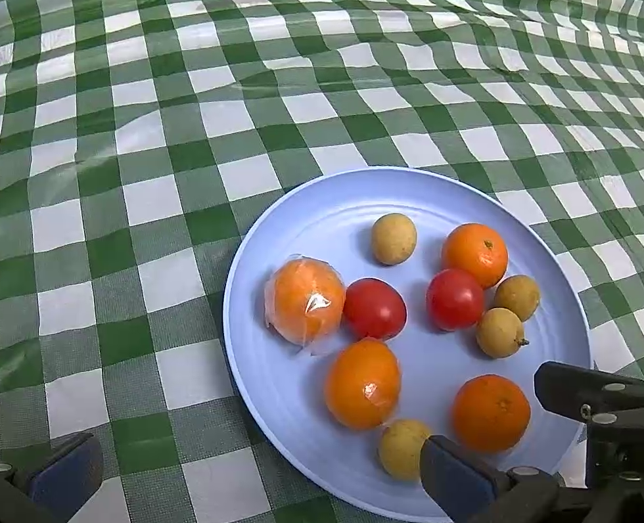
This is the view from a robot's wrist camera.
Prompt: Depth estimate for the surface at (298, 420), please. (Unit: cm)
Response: Estimated at 20.6 centimetres.

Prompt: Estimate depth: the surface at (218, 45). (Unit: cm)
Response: Maybe 36.8 centimetres.

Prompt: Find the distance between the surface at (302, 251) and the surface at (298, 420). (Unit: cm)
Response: Close to 9.2 centimetres.

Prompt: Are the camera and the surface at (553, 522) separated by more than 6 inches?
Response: No

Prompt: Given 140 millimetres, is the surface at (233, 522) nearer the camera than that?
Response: No

